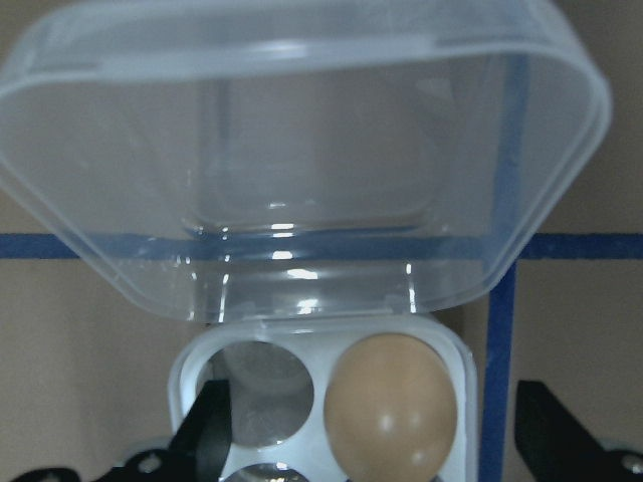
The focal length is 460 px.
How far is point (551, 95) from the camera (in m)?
0.170
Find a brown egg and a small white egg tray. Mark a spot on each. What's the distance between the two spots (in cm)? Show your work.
Brown egg: at (389, 406), depth: about 13.1 cm
Small white egg tray: at (317, 341), depth: about 15.0 cm
Offset across the image: about 2.5 cm
Depth offset = 15.0 - 13.1 = 1.9 cm
Distance = sqrt(offset across the image^2 + depth offset^2) = sqrt(2.5^2 + 1.9^2) = 3.1 cm
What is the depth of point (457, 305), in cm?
18.3
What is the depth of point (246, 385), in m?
0.164
